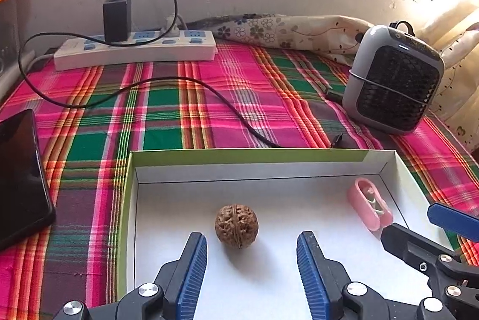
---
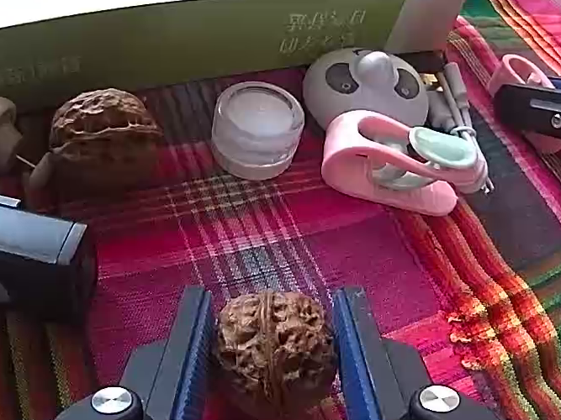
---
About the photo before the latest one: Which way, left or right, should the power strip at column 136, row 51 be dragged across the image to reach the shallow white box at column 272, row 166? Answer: right
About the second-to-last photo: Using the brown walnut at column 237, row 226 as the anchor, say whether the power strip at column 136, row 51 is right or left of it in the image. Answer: left
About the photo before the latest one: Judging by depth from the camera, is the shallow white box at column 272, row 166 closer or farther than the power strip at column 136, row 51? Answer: closer
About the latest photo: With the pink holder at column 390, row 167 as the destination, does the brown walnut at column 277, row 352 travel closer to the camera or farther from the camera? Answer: farther
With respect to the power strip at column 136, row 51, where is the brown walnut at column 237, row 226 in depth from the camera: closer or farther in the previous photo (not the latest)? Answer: closer
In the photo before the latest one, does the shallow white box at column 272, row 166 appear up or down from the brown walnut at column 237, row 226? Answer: up
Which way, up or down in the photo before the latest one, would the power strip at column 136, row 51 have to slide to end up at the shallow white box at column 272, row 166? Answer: down
